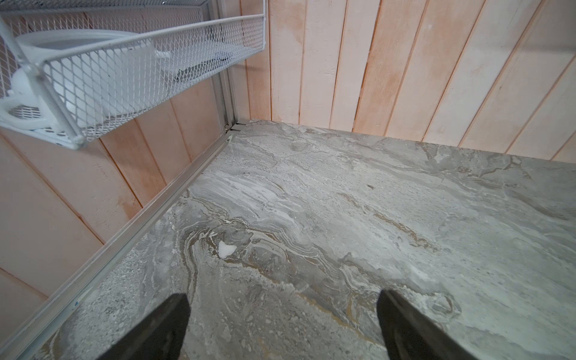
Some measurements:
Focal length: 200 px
(1) Let me know the depth of the spot at pixel (x=189, y=11). Report lengths in inches. Answer in JSON.
Solution: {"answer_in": 11.9}
(2) From the camera, how far is the spot at pixel (x=484, y=14), in inches? Answer in JSON.
Solution: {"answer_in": 11.1}
(3) how much behind the spot at pixel (x=441, y=314) is the spot at pixel (x=259, y=55)
Report lengths in inches. Answer in JSON.
Solution: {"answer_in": 8.7}
(4) what depth is the spot at pixel (x=403, y=336) at
Report lengths in inches. Answer in JSON.
Solution: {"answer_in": 2.7}
(5) When you look at this picture and think about how far things are from the camera, which would you say is nearer, the spot at pixel (x=337, y=19) or the spot at pixel (x=235, y=265)? Answer in JSON.
Solution: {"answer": "spot at pixel (x=235, y=265)"}
